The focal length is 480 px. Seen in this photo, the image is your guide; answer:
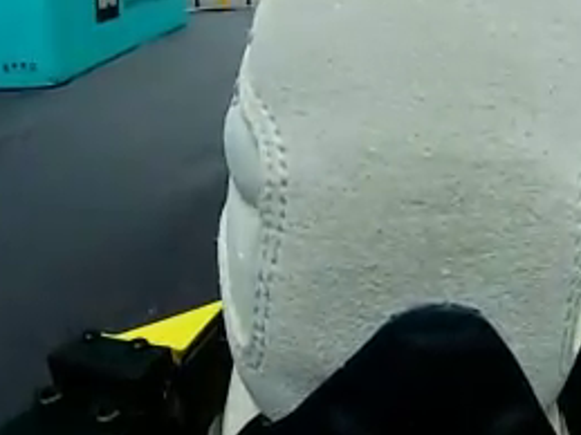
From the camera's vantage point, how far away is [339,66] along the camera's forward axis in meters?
0.07

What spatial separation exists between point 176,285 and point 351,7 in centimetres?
13.6

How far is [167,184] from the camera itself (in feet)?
0.81

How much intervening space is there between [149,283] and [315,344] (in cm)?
12.0

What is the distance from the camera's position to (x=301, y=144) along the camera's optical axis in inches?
2.75

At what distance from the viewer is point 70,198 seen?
0.776ft

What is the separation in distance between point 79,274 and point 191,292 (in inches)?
2.00

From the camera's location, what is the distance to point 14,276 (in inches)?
7.01

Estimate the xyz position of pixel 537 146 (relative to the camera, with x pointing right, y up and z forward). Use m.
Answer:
(0.036, 0.010, 0.062)

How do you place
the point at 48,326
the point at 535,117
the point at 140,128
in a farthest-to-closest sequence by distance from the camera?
the point at 140,128 → the point at 48,326 → the point at 535,117

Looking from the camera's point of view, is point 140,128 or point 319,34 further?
point 140,128

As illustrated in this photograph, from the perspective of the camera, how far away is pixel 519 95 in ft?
0.20

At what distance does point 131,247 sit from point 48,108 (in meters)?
0.25

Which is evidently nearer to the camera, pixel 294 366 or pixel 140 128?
pixel 294 366

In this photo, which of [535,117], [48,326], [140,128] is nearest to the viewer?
[535,117]

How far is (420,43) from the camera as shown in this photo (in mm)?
63

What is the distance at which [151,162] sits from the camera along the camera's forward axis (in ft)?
0.89

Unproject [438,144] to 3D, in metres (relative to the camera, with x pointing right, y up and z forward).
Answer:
(0.021, 0.010, 0.064)

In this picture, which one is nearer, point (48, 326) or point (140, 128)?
point (48, 326)

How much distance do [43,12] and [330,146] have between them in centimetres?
45.6

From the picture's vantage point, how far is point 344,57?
0.218ft

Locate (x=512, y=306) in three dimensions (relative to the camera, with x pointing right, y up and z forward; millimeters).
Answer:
(33, -15, 66)

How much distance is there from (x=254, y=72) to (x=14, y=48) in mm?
475
